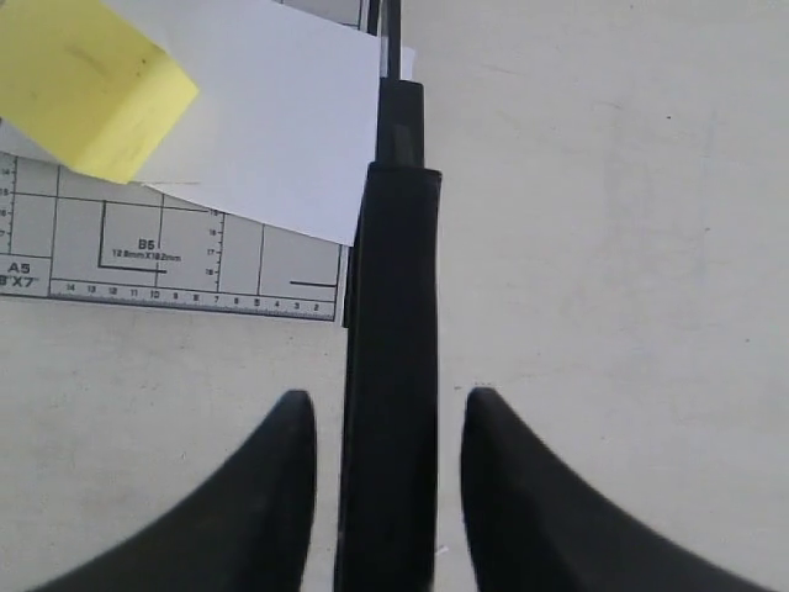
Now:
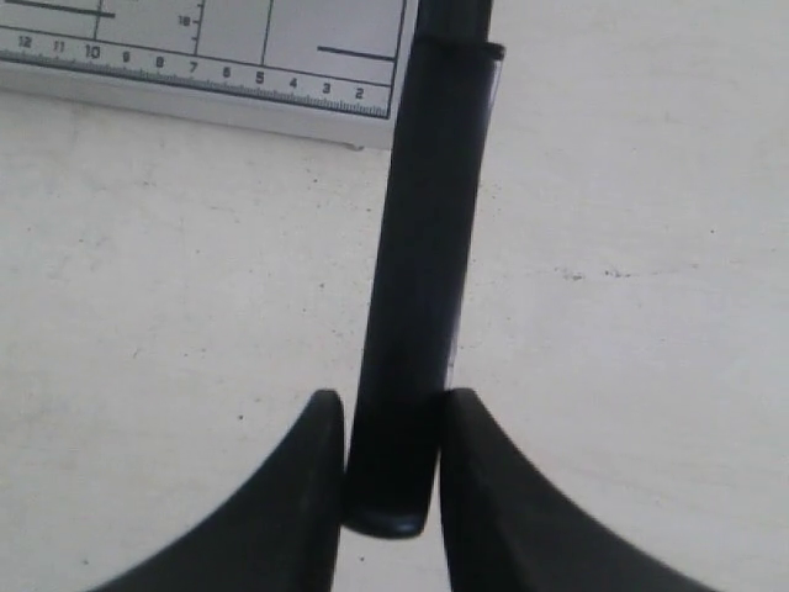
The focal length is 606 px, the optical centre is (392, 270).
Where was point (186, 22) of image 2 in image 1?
[210, 273]
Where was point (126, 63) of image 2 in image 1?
[175, 299]
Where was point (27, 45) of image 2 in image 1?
[114, 292]
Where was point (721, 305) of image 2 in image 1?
[547, 398]
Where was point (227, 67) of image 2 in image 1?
[236, 297]
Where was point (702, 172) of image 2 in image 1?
[532, 317]
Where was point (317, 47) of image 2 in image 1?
[290, 282]
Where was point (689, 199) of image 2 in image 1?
[525, 334]
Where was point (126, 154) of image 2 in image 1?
[168, 330]
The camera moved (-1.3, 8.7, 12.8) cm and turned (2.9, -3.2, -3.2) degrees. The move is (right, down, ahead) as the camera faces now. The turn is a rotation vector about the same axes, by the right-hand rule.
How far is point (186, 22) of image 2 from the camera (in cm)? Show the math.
Same point in image 1: (210, 273)
Lens distortion: small
Without the rotation = (210, 273) rotated by (-2.9, 3.2, 3.2) degrees = (245, 294)
Disparity in y = 294 − 22 = 272 px
Pixels from centre = 294 − 270 = 24 px
Depth = (focal length × move down − pixels from centre × move ahead) ÷ disparity = (606 × 8.7 − 24 × 12.8) ÷ 272 = (5272.2 − 307.2) ÷ 272 = 4965 ÷ 272 = 18.3 cm
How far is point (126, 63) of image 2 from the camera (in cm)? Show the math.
Same point in image 1: (175, 299)
Lens distortion: small
Without the rotation = (175, 299) rotated by (-2.9, 3.2, 3.2) degrees = (210, 318)
Disparity in y = 318 − 63 = 255 px
Pixels from centre = 318 − 270 = 48 px
Depth = (focal length × move down − pixels from centre × move ahead) ÷ disparity = (606 × 8.7 − 48 × 12.8) ÷ 255 = (5272.2 − 614.4) ÷ 255 = 4657.8 ÷ 255 = 18.3 cm
